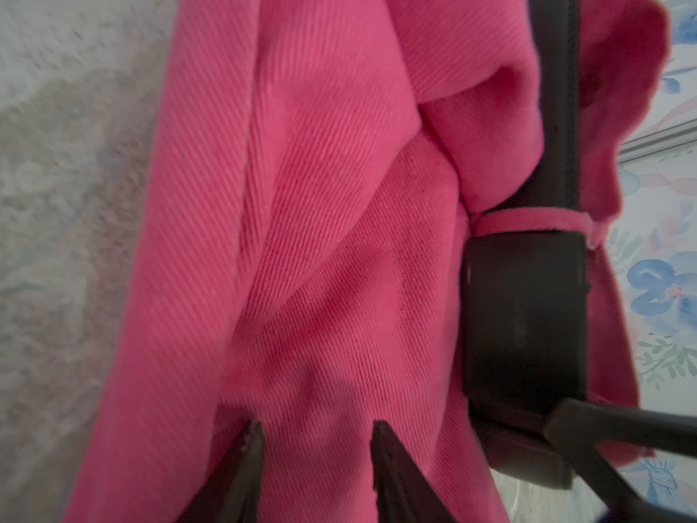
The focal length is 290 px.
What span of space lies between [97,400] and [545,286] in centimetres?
15.5

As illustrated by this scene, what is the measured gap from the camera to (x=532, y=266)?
130 millimetres

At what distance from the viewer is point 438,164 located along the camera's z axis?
0.434 ft

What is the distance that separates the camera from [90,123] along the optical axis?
0.07m

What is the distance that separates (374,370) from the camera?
105 millimetres

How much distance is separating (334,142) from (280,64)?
0.84 inches

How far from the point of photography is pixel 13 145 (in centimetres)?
6.1

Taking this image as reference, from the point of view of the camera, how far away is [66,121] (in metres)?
0.07

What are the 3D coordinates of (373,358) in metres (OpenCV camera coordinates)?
(0.009, 0.033, 0.105)

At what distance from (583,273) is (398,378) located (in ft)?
0.27

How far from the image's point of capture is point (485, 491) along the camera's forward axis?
0.423ft

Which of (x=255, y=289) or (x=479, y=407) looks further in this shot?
(x=479, y=407)

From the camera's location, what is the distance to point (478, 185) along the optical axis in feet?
0.46

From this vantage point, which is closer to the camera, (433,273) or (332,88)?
(332,88)

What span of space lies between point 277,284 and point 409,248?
60 millimetres

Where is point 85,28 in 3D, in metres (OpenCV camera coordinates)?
(-0.072, -0.060, 0.074)

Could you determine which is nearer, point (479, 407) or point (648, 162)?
point (479, 407)

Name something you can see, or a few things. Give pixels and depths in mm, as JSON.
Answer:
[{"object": "black buckle", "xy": [521, 316], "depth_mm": 129}, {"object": "belt", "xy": [553, 90], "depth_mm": 141}]
